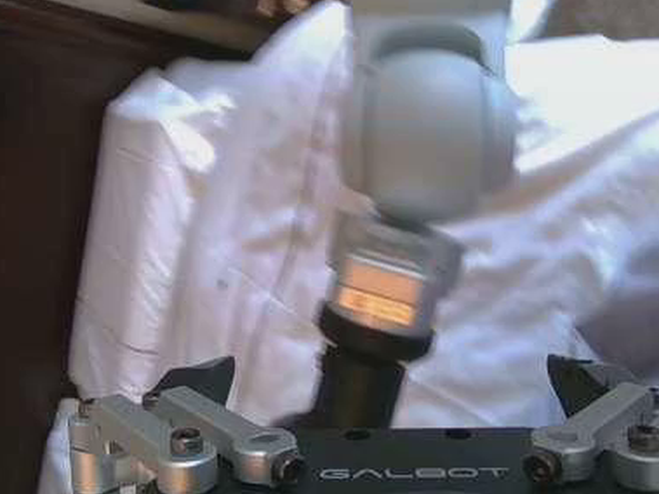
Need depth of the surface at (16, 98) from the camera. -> around 163.7 centimeters
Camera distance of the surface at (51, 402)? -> around 187.8 centimeters
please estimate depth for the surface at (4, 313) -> around 176.8 centimeters
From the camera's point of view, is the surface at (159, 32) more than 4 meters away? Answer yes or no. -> no
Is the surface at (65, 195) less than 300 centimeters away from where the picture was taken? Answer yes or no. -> yes
